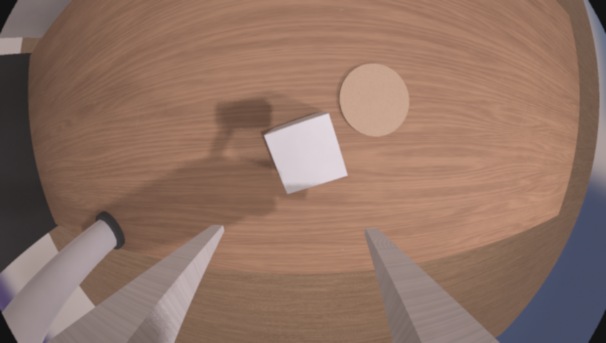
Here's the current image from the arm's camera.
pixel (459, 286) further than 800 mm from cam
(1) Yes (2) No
1
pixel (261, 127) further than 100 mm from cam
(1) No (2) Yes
2
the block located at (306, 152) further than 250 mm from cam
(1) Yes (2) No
2
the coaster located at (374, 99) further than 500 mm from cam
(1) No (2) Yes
1
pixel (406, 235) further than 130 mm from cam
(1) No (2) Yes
2
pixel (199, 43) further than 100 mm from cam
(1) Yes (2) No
1
